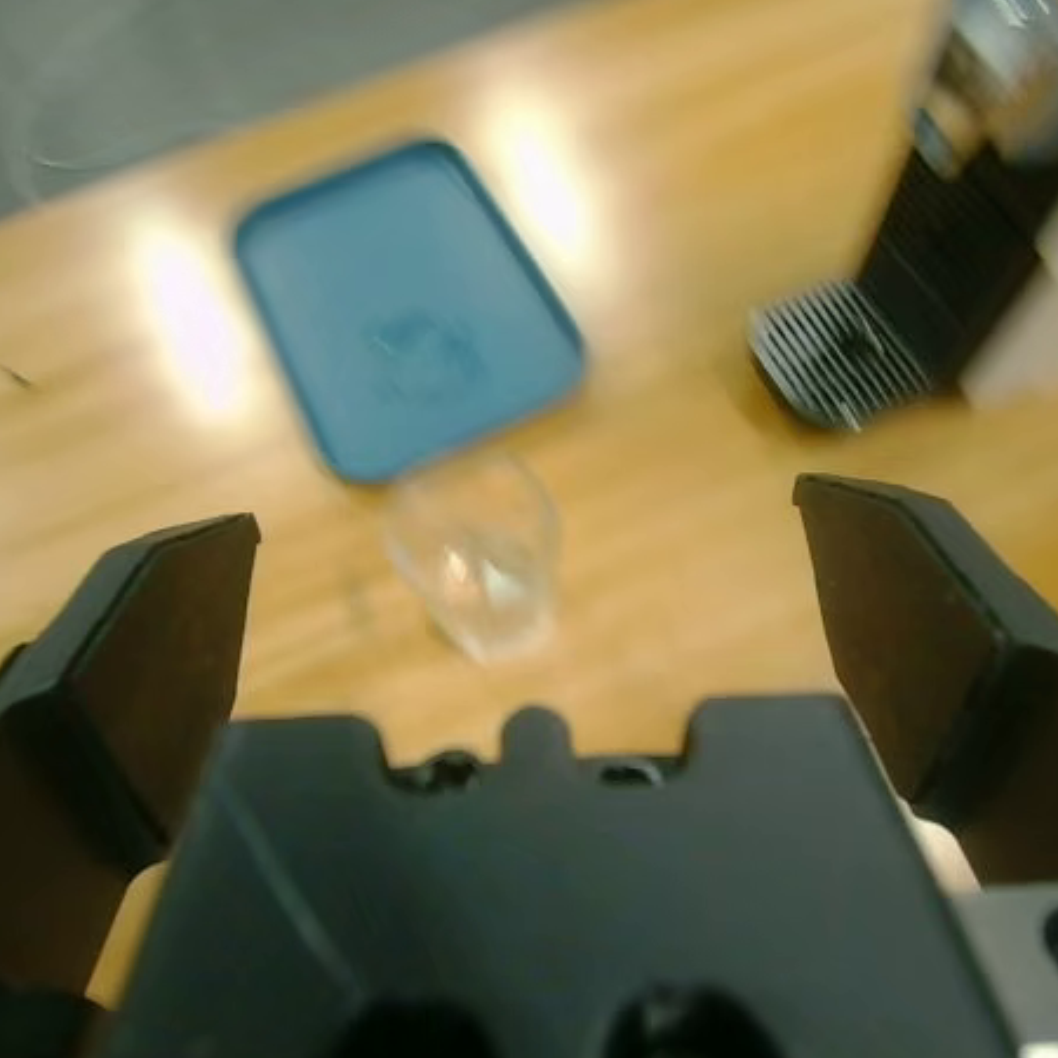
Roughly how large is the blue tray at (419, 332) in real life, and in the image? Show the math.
Real span ≈ 16.9 cm
Opposite edges: (281, 361), (525, 251)
Span in pixels = √((525 - 281)² + (361 - 251)²) = 268 px
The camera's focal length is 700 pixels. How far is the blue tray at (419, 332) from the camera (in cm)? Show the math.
Distance from the camera = focal length · real span / span in pixels = 700 · 16.9 / 268 = 44.1 cm
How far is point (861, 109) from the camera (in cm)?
47.3
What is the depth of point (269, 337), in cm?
43.1
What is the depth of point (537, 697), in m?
0.345
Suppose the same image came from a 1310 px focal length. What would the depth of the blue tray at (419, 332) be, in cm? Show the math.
Distance from the camera = focal length · real span / span in pixels = 1310 · 16.9 / 268 = 82.6 cm
